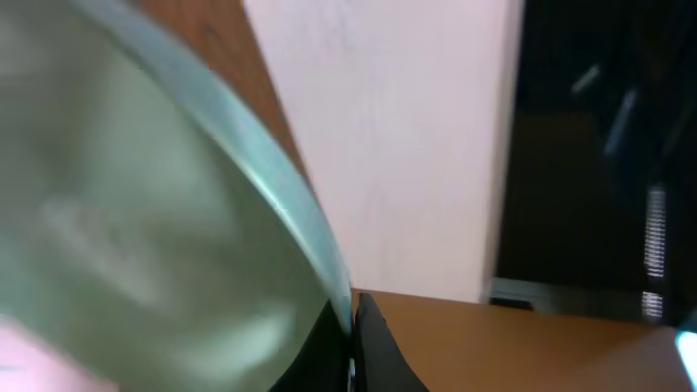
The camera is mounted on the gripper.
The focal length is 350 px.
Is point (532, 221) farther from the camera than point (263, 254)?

Yes

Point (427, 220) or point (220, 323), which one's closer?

Point (220, 323)

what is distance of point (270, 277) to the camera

Approx. 11.1cm

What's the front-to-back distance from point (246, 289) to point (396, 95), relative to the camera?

Approx. 43.3cm

